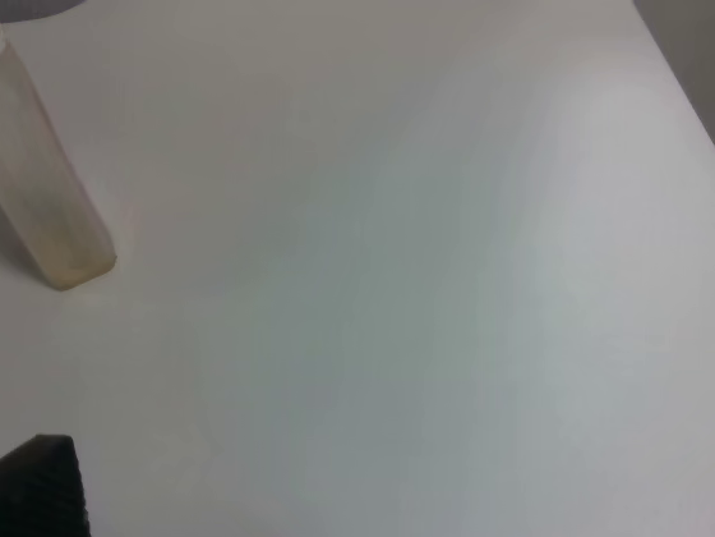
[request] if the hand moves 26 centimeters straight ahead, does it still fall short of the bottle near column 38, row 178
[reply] yes
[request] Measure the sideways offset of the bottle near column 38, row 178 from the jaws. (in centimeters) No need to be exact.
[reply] 20 to the left
